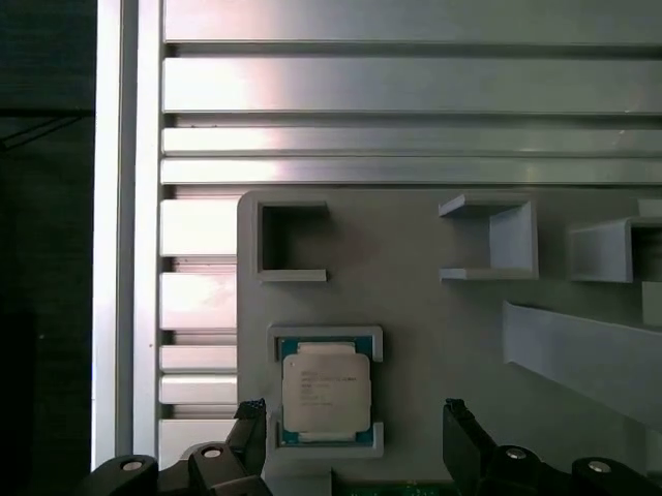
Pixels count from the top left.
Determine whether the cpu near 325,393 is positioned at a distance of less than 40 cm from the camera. yes
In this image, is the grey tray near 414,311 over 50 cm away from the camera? no
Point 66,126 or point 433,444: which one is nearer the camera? point 433,444
